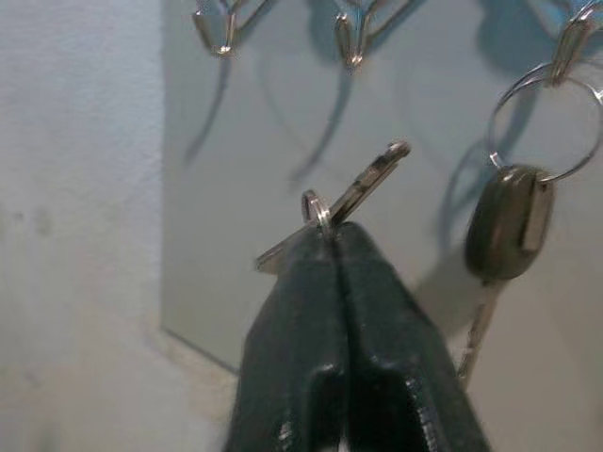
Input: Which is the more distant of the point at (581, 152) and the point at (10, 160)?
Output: point at (10, 160)
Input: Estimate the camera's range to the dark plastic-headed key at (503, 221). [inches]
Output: 4.4
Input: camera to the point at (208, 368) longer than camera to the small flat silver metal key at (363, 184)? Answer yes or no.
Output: Yes.
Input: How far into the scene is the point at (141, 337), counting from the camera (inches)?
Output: 10.2
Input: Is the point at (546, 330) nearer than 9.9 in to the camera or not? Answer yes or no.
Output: Yes.
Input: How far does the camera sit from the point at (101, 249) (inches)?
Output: 10.4
